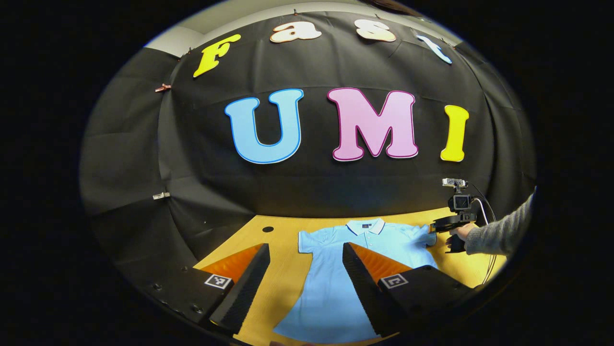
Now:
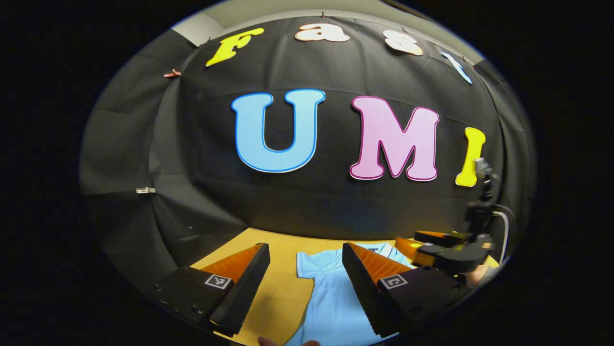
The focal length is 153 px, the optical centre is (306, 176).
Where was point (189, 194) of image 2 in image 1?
[200, 193]
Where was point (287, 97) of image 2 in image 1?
[270, 98]
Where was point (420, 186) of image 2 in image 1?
[403, 163]
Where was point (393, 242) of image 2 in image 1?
[385, 218]
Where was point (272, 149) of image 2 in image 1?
[265, 144]
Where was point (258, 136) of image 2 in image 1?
[252, 134]
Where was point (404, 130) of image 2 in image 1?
[379, 114]
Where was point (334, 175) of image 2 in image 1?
[320, 160]
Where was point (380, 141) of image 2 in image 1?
[356, 126]
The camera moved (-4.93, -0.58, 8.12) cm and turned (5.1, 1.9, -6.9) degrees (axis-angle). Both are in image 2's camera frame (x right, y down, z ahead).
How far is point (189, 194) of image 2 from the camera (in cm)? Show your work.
In image 1: (200, 193)
Lens distortion: too large to triangulate
Depth by eye ≈ 54.4 cm
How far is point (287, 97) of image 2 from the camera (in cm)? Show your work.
In image 1: (270, 98)
Lens distortion: too large to triangulate
Depth by eye ≈ 44.7 cm
